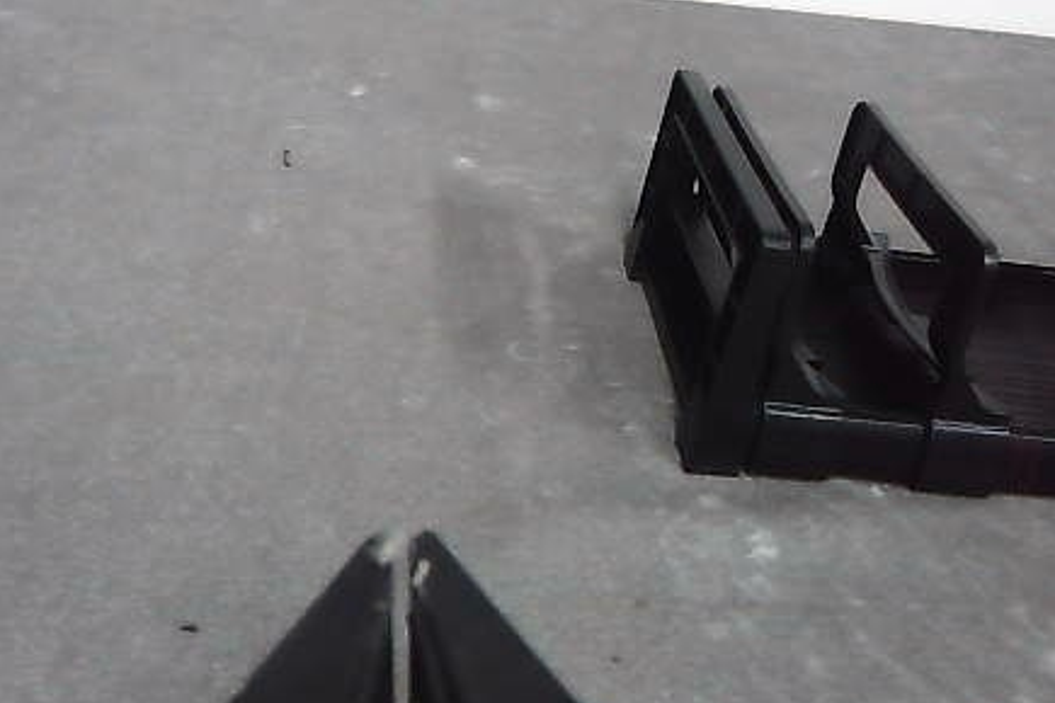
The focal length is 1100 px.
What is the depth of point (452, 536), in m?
0.29
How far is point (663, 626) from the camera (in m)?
0.27
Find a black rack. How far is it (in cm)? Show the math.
Position in the image: (961, 372)
Edge pixels: (883, 480), (911, 151)
Size in pixels = sqrt((911 - 883)^2 + (480 - 151)^2) = 330 px
True size ≈ 10.1 cm
Distance = focal length * true size / size in pixels = 1100 * 10.1 / 330 = 33.7 cm
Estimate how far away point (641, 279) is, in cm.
40.8
